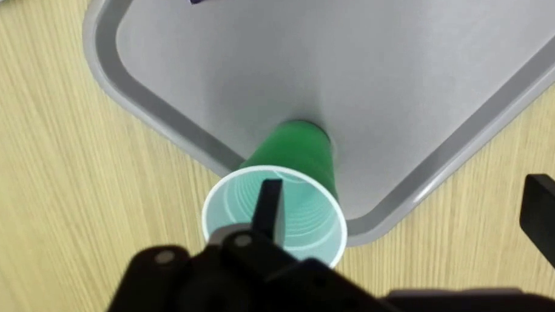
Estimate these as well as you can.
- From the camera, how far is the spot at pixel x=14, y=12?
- Roughly 0.381 metres.
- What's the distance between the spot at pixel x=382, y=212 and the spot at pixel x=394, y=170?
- Looks like 0.040 metres.
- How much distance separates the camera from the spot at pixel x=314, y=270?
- The depth is 0.097 metres.
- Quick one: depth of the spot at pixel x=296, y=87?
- 0.364 metres.
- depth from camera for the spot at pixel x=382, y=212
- That's 0.391 metres.
